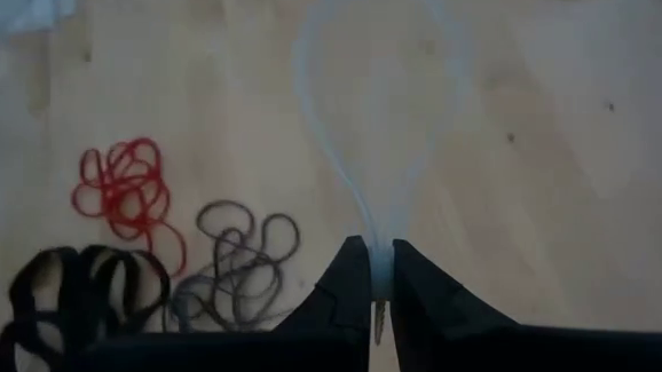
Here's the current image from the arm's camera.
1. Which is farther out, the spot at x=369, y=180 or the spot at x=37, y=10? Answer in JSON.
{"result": "spot at x=37, y=10"}
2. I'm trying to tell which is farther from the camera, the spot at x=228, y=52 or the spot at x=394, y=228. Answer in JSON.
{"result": "spot at x=228, y=52"}
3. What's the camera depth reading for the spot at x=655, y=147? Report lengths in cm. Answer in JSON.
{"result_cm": 23.9}
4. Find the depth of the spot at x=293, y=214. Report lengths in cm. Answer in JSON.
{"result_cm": 26.4}
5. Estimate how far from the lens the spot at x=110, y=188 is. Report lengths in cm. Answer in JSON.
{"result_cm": 29.4}
